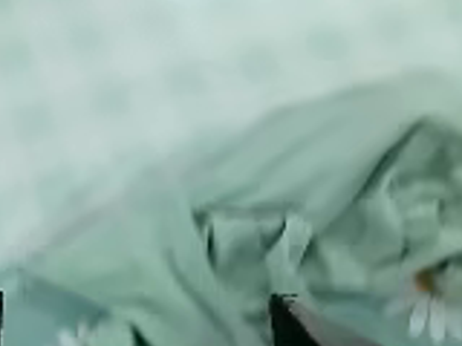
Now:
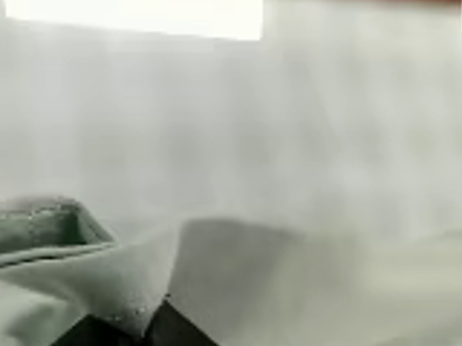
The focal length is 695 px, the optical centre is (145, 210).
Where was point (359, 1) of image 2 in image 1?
out of view
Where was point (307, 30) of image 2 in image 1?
out of view
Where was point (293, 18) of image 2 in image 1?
out of view
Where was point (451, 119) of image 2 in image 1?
out of view
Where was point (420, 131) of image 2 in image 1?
out of view
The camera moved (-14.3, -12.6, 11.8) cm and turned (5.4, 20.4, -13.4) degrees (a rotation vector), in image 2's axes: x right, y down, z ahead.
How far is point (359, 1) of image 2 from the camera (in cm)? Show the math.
Match in image 1: out of view, so can't triangulate
Estimated depth ≈ 75.9 cm
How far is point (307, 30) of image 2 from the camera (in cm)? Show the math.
Match in image 1: out of view, so can't triangulate
Estimated depth ≈ 70.4 cm
